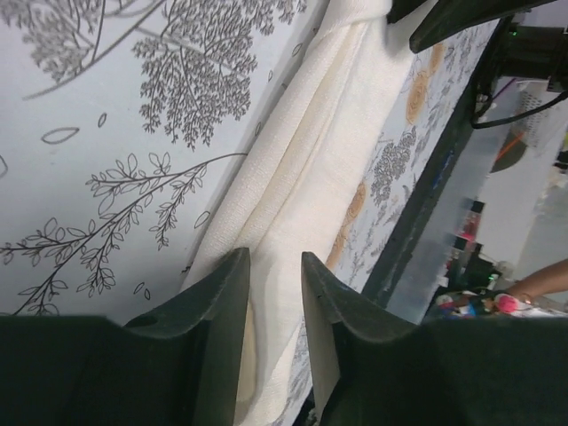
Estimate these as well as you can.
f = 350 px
How far is the surface at [371, 213] located from the surface at [246, 307]?
A: 17 cm
B: 31 cm
Answer: A
I need to know which of the surface at [496, 66] and the surface at [371, 213] is farther from the camera.
A: the surface at [496, 66]
B: the surface at [371, 213]
Answer: A
Between the surface at [246, 307] and the surface at [382, 68], what's closest to the camera?
A: the surface at [382, 68]
B: the surface at [246, 307]
Answer: B
What's the z-distance of the surface at [85, 357] from the camera?
A: 3 cm
B: 1 cm
Answer: A
between the surface at [541, 221] and the surface at [472, 230] which is further from camera
A: the surface at [541, 221]
B: the surface at [472, 230]
Answer: A
Can you measure the surface at [472, 230] to the surface at [382, 68]?
A: 40 cm
B: 83 cm
Answer: B
Kindly provide the distance between the surface at [496, 66] and the surface at [541, 221].
A: 168 cm
B: 239 cm
C: 340 cm
D: 485 cm
Answer: B
